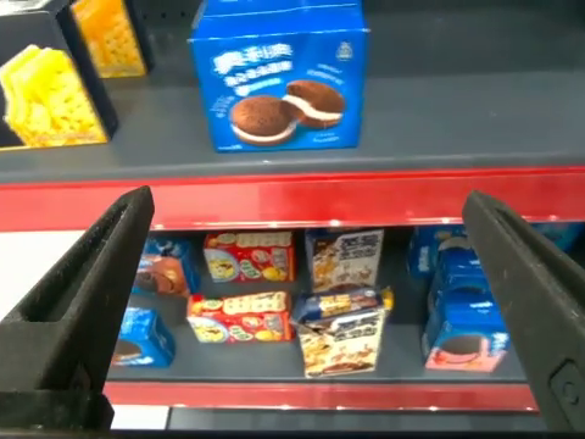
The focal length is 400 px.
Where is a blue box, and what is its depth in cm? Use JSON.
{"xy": [278, 49], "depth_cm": 25.7}
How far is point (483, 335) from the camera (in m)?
0.520
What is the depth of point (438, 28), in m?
0.433
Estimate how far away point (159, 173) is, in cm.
31.3
